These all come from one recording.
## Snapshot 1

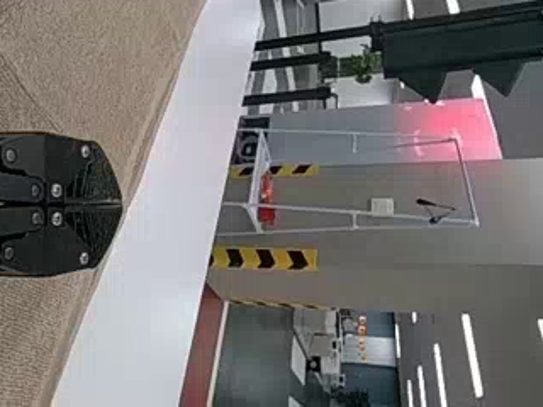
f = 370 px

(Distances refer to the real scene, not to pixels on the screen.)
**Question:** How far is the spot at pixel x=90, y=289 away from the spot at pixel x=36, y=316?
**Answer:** 0.05 m

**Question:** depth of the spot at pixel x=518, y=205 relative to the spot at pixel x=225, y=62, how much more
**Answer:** 1.48 m

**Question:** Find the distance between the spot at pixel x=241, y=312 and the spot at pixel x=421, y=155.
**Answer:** 2.17 m

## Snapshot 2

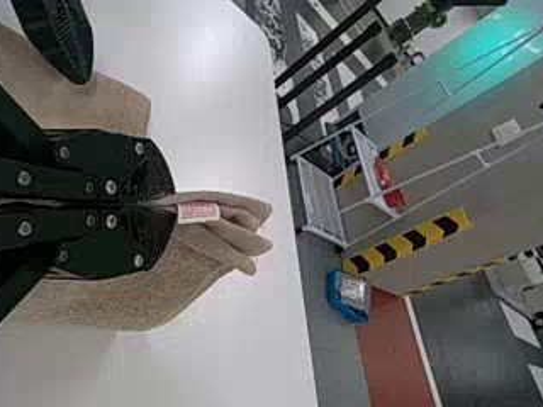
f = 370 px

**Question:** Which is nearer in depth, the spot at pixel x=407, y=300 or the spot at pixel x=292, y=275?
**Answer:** the spot at pixel x=292, y=275

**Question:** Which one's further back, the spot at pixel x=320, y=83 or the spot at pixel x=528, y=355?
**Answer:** the spot at pixel x=528, y=355

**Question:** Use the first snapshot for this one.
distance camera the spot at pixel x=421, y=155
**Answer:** 2.35 m

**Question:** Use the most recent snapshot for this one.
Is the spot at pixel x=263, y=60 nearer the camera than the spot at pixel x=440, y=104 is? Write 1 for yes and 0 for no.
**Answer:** 1

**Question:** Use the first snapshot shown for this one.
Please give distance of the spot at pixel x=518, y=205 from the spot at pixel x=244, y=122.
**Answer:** 1.82 m

